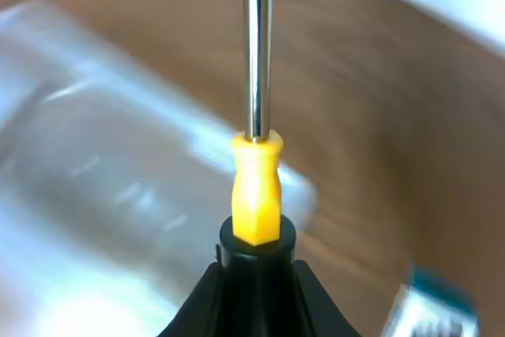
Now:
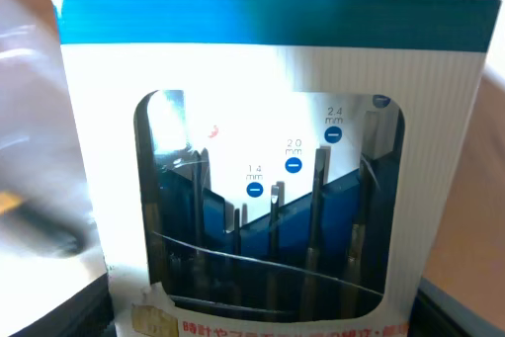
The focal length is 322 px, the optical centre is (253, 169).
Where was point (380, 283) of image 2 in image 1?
moved
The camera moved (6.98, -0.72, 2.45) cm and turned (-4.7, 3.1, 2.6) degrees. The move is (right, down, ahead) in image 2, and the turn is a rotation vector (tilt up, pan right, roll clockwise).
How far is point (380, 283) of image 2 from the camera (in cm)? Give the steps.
Match in image 1: it moved, so can't triangulate
Depth by eye ≈ 7.2 cm
